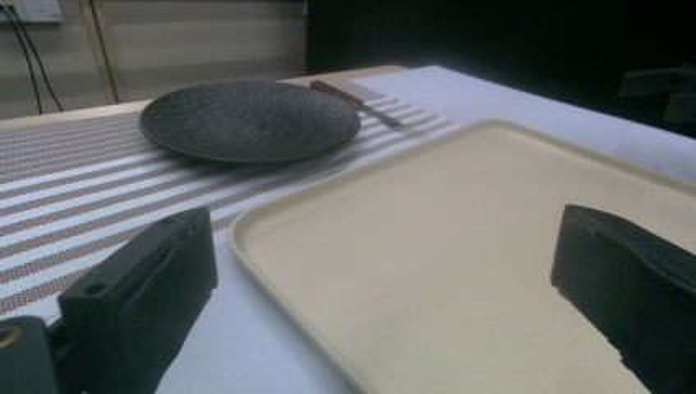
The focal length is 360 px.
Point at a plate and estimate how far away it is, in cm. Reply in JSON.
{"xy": [240, 122], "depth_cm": 37.4}
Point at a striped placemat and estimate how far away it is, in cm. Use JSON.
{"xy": [92, 183], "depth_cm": 27.0}
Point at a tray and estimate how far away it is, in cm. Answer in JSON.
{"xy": [398, 255], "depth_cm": 23.3}
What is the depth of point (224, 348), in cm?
17.0
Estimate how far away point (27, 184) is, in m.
0.26
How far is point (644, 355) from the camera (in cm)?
6.6
